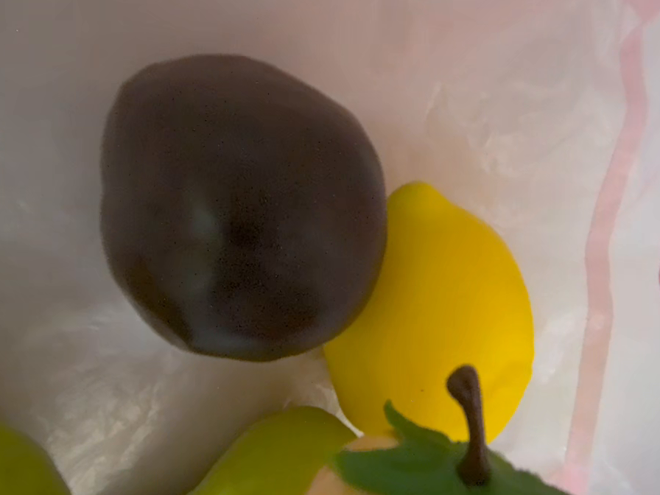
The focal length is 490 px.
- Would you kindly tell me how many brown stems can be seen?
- There is one brown stem.
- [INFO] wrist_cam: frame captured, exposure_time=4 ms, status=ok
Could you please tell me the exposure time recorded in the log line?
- 4 ms
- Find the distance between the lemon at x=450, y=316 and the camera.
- about 0.125 m
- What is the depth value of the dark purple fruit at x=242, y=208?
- about 0.091 m
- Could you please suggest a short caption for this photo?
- Dark round fruit beside a lemon
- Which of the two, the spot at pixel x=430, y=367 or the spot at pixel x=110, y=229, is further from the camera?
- the spot at pixel x=430, y=367
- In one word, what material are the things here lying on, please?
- Plastic
